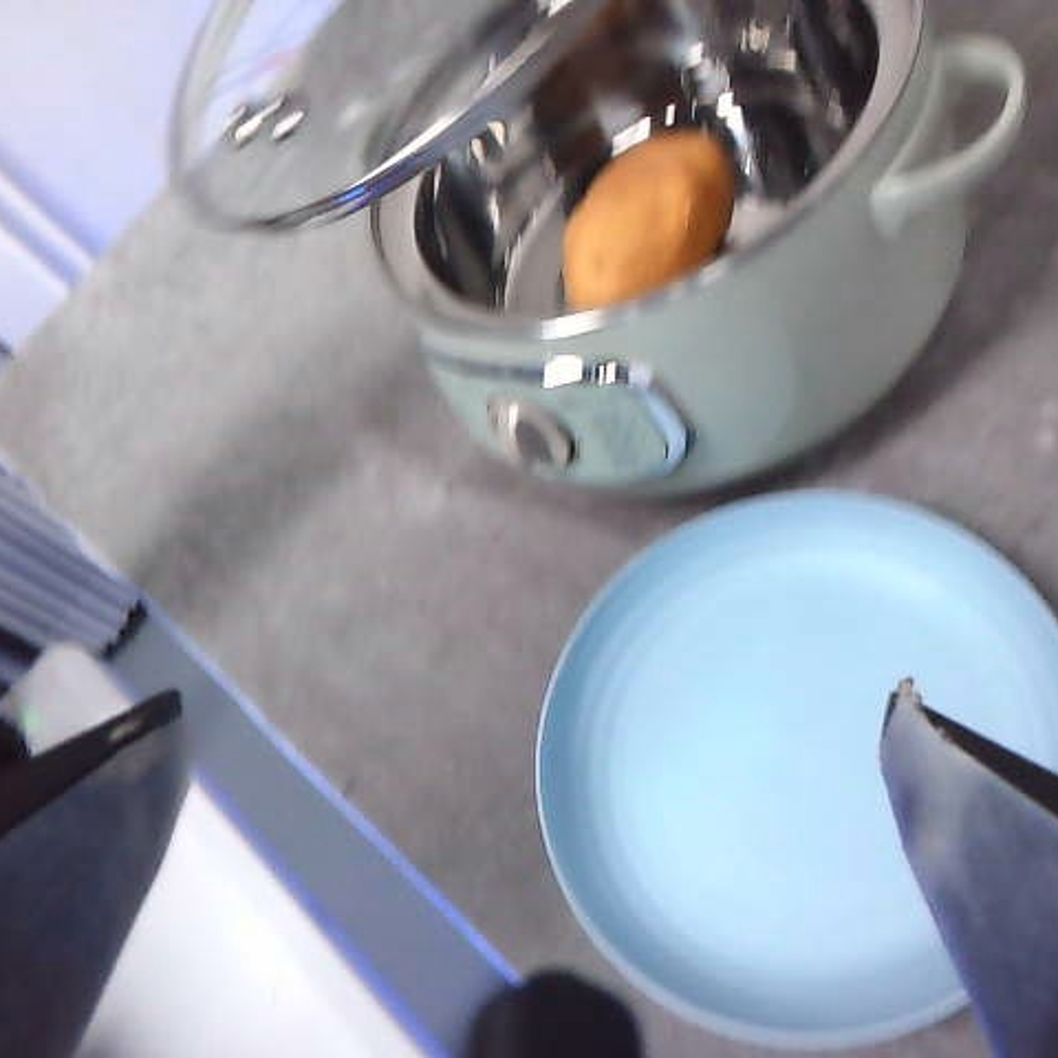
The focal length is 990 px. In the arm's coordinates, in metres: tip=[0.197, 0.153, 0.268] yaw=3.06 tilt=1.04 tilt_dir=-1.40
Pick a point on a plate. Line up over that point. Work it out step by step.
Plate: at (810, 752)
Where the gripper would land: (821, 1024)
Offset right in the picture ≈ 0.009 m
Offset up in the picture ≈ 0.093 m
Picture right, in the arm's axes = (cos(yaw), sin(yaw)) = (cos(3.06), sin(3.06)) = (-0.997, 0.082)
Picture up, in the arm's axes = (-sin(yaw), cos(yaw)) = (-0.082, -0.997)
Move = offset right × picture right + offset up × picture up = 0.009 × (-0.997, 0.082) + 0.093 × (-0.082, -0.997) = (-0.017, -0.092) m
Target = tip + move = (0.197, 0.153) + (-0.017, -0.092) = (0.180, 0.061) m
Length of the move = √((-0.017)² + (-0.092)²) = 0.094 m
Lined up already (within 0.02 m)? 0.094 ≥ 0.02, so no
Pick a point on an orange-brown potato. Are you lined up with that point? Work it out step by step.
Orange-brown potato: at (649, 214)
Where the gripper would land: (821, 1024)
Offset right in the picture ≈ -0.011 m
Offset up in the picture ≈ 0.290 m
Picture right, in the arm's axes = (cos(yaw), sin(yaw)) = (cos(3.06), sin(3.06)) = (-0.997, 0.082)
Picture up, in the arm's axes = (-sin(yaw), cos(yaw)) = (-0.082, -0.997)
Move = offset right × picture right + offset up × picture up = -0.011 × (-0.997, 0.082) + 0.290 × (-0.082, -0.997) = (-0.013, -0.290) m
Target = tip + move = (0.197, 0.153) + (-0.013, -0.290) = (0.184, -0.137) m
Length of the move = √((-0.013)² + (-0.290)²) = 0.290 m
Lined up (within 0.02 m)? 0.290 ≥ 0.02, so no
